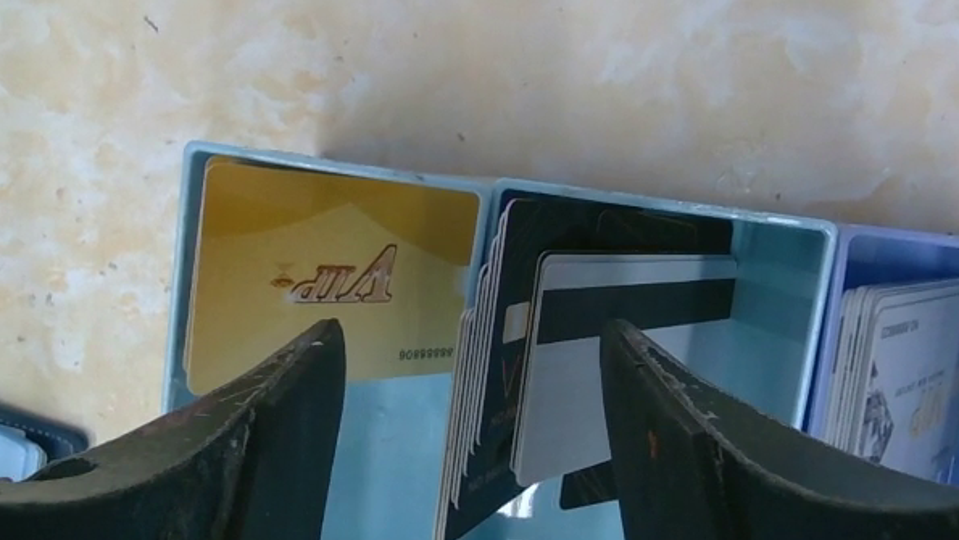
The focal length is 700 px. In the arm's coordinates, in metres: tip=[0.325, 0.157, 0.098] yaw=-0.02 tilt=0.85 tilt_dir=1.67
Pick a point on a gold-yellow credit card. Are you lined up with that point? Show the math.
Gold-yellow credit card: pixel (321, 244)
Where the gripper would land if lowered vertically: (471, 333)
Offset right in the image ≈ -0.039 m
Offset up in the image ≈ 0.018 m
Image right, in the arm's axes = (cos(yaw), sin(yaw)) = (cos(-0.02), sin(-0.02)) = (1.000, -0.020)
Image up, in the arm's axes = (-sin(yaw), cos(yaw)) = (0.020, 1.000)
Move = offset right · image right + offset up · image up = -0.039 · (1.000, -0.020) + 0.018 · (0.020, 1.000) = (-0.039, 0.019) m
Target = tip + move = (0.325, 0.157) + (-0.039, 0.019) = (0.286, 0.176) m
Length of the move = √((-0.039)² + 0.019²) = 0.043 m
Lined up (within 0.02 m)? 0.043 ≥ 0.02, so no
